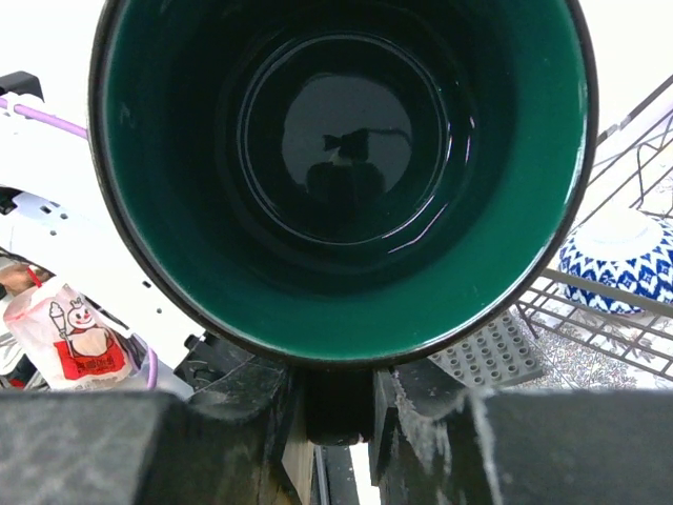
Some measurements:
[request] Please determine how far apart the blue-white bowl seen at column 629, row 264 and the point at column 177, row 198 are. (in m) Tell me briefly.
[reply] 0.394 m or so.
[request] I need to know if the blue-white bowl seen at column 629, row 264 is closer than 0.2 m to the camera.
[reply] Nope
[request] Need the farther of the point at column 92, row 375 and the grey studded mat seen at column 493, row 352 from the camera. Tell me briefly.
[reply] I'd go with the point at column 92, row 375.
